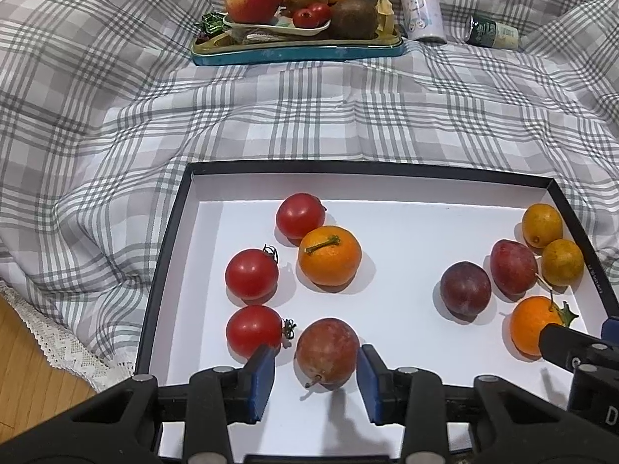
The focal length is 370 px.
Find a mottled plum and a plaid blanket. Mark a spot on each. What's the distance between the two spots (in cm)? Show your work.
Mottled plum: pixel (326, 352), depth ≈ 20.9 cm
Plaid blanket: pixel (67, 118), depth ≈ 34.7 cm
Gap in the image plane ≈ 38.8 cm
Depth gap = 34.7 − 20.9 = 13.8 cm
Total distance = √(gap in the image plane² + depth gap²) = √(38.8² + 13.8²) = 41.2 cm
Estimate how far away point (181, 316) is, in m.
0.248
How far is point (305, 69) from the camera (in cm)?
39.6
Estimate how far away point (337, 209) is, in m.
0.309
